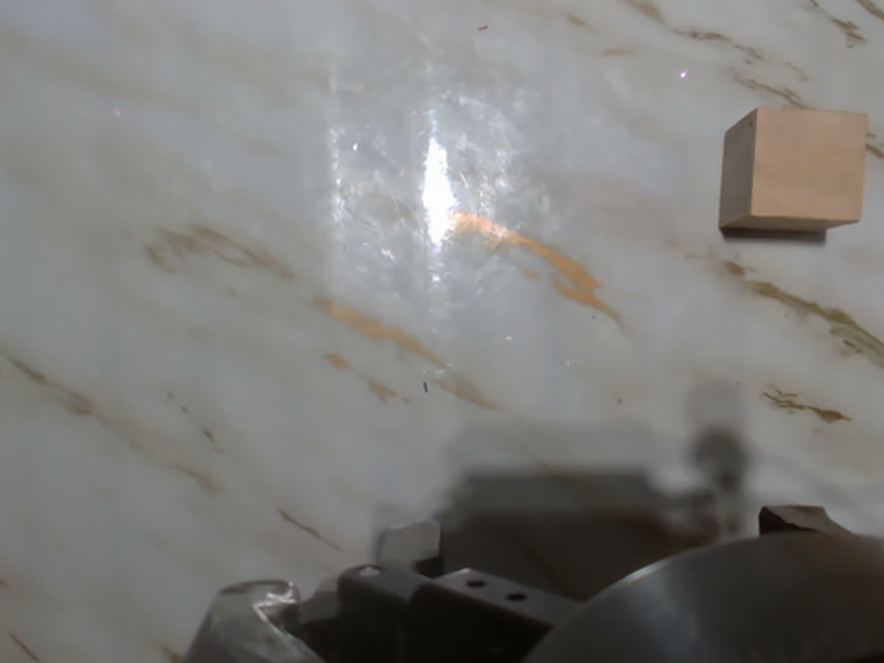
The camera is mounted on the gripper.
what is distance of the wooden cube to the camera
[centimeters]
37.6 centimeters
